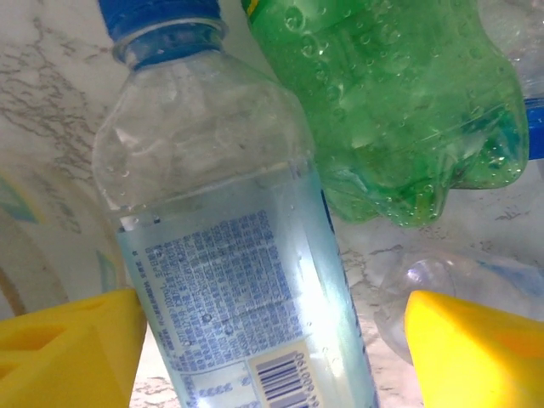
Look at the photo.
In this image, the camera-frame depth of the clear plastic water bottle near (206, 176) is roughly 7.8 centimeters.
